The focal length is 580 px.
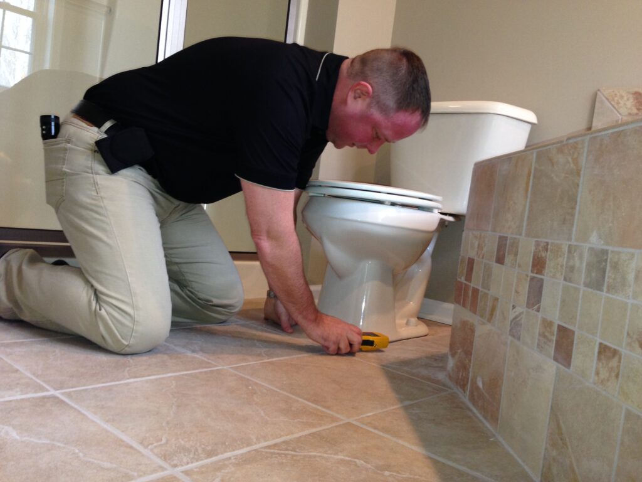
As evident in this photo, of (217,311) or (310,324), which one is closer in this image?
(310,324)

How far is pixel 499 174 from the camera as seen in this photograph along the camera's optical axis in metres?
1.10

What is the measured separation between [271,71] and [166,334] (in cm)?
62

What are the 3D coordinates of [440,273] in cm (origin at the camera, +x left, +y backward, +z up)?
(-50, -242, -14)

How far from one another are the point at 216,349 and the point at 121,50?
1204 millimetres

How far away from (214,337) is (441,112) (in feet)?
3.80

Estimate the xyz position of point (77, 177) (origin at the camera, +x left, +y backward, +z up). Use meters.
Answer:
(0.55, -1.30, 0.14)

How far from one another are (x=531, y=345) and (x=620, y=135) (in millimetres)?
346

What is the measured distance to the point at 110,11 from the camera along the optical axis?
77.9 inches

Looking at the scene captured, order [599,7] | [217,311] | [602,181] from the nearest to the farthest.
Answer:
[602,181], [217,311], [599,7]

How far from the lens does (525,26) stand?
7.19 feet

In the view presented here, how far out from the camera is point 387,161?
261 cm

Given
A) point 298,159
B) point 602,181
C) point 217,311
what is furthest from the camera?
point 217,311

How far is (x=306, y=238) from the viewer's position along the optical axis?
2.45 meters

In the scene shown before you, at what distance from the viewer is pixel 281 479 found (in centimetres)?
76

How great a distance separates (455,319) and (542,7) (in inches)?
56.6

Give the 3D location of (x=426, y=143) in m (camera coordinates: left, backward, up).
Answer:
(-0.39, -2.15, 0.36)

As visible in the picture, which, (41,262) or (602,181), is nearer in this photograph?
(602,181)

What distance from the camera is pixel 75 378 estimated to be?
1.06 metres

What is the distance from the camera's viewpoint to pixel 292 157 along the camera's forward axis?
117cm

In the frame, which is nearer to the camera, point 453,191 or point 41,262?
point 41,262

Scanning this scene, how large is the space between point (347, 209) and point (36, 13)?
48.1 inches

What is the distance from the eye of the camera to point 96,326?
1234 mm
